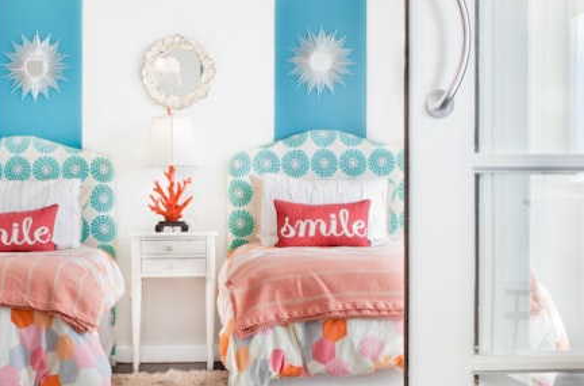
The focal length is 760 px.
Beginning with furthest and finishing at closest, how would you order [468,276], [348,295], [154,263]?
[154,263]
[348,295]
[468,276]

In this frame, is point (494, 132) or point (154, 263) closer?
point (494, 132)

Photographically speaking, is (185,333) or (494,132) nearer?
(494,132)

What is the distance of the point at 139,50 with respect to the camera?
450cm

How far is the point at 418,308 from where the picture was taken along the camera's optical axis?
127cm

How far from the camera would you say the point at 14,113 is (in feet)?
14.4

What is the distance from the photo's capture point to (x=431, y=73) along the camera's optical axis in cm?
129

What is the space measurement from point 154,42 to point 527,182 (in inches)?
138

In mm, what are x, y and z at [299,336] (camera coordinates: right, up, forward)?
(20, -503, 2649)

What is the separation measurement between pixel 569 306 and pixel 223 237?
3.23 m

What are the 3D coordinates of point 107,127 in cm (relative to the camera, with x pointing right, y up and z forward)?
(-111, 39, 445)

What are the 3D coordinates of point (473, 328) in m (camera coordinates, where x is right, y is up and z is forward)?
(0.30, -0.23, 1.29)

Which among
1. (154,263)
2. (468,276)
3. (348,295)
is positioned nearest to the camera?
(468,276)

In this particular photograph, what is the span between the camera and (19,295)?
247cm

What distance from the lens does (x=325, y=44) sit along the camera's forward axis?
4.63 meters

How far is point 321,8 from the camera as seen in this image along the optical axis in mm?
4626

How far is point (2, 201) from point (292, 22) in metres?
2.00

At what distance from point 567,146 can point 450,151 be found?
223 mm

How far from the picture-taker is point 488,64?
4.44ft

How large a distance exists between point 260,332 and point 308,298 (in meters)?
0.21

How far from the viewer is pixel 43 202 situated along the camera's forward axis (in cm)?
409

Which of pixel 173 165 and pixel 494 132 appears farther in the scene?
pixel 173 165

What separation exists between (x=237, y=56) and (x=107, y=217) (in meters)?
1.23
